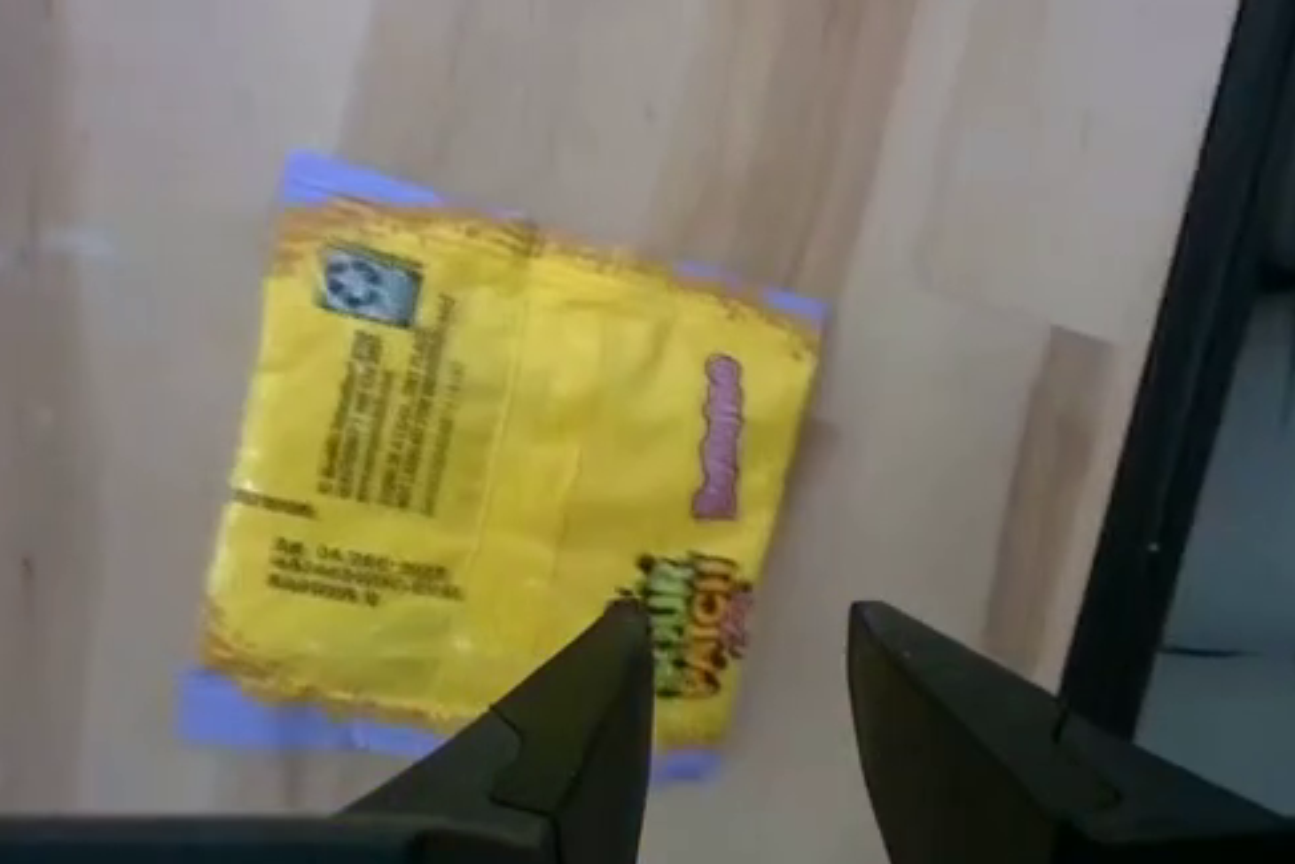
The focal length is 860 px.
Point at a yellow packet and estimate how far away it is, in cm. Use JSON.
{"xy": [493, 493], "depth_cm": 12.2}
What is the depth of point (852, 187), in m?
0.137
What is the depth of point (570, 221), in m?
0.126
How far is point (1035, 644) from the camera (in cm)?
16.1
